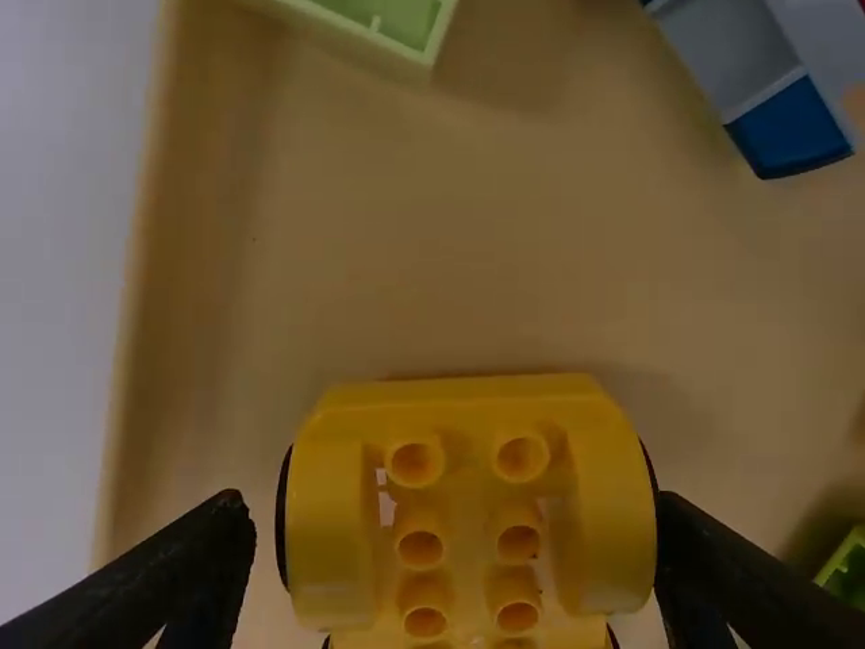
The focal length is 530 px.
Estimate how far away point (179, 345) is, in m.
0.097
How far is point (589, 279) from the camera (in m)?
0.099
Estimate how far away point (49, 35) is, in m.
0.083
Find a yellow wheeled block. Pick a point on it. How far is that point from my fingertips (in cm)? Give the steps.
Where the fingertips would meet: pixel (446, 521), depth ≈ 9.5 cm
Yellow wheeled block: pixel (466, 506), depth ≈ 8.9 cm
Forward = object depth − fingertip depth = 8.9 − 9.5 = -0.6 cm
Right of the fingertips ≈ 0.3 cm
Down from the fingertips ≈ -0.5 cm
Distance = √(forward² + right² + down²) = √((-0.6)² + 0.3² + (-0.5)²) = 0.8 cm
